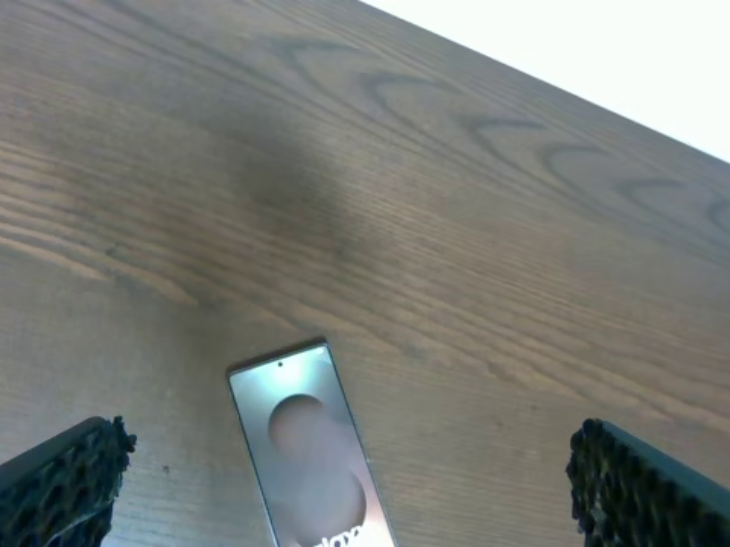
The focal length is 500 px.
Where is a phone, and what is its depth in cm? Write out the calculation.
Position in the image: (324, 509)
Edges: (258, 475), (359, 442)
Apparent size = √((359 - 258)² + (475 - 442)²) = 106 px
Physical size ≈ 7.3 cm
Distance from the camera = focal length × physical size / apparent size = 500 × 7.3 / 106 = 34.4 cm
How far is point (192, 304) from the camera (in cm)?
35.2
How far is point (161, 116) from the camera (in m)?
0.390
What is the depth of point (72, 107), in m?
0.368
